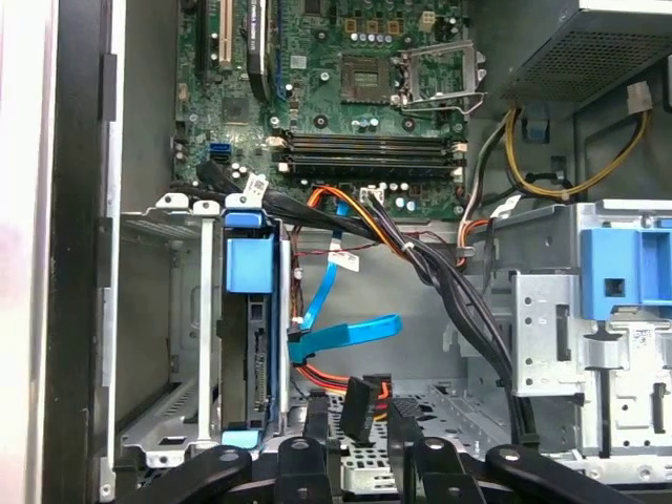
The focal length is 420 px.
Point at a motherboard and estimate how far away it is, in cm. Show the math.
Location: (290, 86)
Edge pixels: (176, 110), (457, 110)
Apparent size = 457 - 176 = 281 px
Actual size ~ 23.5 cm
Depth = focal length * actual size / apparent size = 420 * 23.5 / 281 = 35.1 cm
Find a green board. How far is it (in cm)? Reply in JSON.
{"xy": [316, 44], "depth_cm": 35.4}
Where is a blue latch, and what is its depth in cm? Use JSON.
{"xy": [343, 335], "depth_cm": 23.5}
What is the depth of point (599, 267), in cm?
20.1
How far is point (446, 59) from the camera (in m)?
0.36
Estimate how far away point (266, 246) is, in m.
0.20
